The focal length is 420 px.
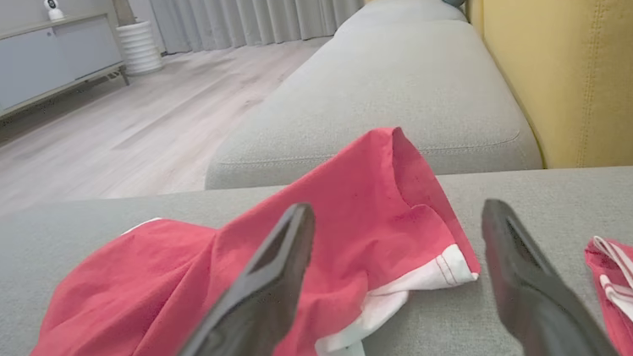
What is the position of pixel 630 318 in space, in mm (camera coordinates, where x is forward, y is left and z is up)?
(206, -176, -80)

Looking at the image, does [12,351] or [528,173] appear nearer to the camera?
[12,351]

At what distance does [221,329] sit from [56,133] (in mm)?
2699

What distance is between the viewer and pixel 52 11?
117.58 inches

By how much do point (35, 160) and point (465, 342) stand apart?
2242 mm

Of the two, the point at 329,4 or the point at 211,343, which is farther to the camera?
the point at 329,4

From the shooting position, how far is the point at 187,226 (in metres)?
0.383

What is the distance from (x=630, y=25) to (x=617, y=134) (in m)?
0.136

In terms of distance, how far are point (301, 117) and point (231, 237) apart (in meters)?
0.516

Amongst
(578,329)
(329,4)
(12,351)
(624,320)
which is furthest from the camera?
(329,4)

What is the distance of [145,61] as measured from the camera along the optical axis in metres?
3.489

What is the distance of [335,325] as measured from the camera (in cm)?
23.1

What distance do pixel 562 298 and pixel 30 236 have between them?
59.3cm

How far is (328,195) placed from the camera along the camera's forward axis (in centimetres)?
29.0

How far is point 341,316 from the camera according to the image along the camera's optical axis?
0.766 ft

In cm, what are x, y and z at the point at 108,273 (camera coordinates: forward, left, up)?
(33.5, 15.0, -7.1)

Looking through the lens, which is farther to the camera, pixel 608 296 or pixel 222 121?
pixel 222 121

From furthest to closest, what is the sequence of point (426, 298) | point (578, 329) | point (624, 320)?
point (426, 298), point (624, 320), point (578, 329)

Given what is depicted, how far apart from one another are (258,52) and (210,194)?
10.727 ft

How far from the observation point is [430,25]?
4.579 ft

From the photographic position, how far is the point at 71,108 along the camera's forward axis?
288.0 centimetres

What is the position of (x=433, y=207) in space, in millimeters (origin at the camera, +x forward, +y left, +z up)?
(295, -85, -22)

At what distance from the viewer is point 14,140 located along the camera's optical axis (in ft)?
7.900
